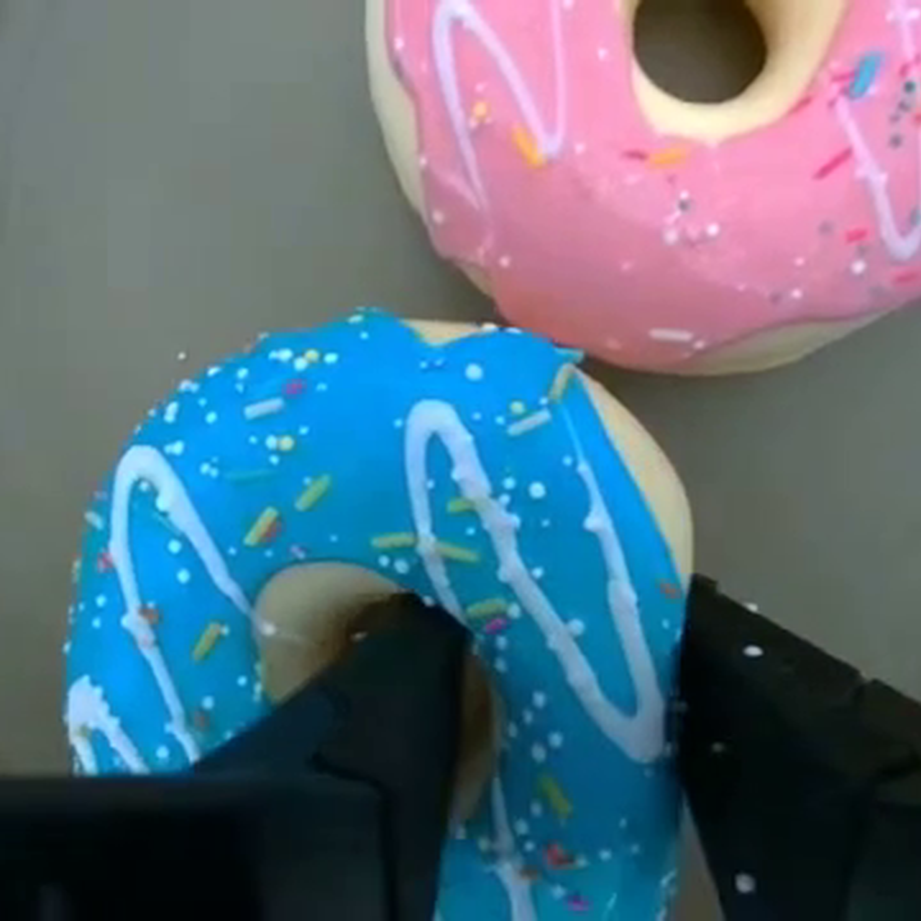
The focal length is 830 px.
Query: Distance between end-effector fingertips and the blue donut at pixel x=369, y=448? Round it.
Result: 0.04 m
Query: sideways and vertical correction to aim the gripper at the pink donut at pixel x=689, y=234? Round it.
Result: Right 0.01 m; up 0.05 m
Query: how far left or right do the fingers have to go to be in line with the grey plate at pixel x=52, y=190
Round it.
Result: Left 0.07 m
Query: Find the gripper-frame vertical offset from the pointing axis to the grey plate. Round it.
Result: Up 0.05 m
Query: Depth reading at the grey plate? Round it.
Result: 0.12 m
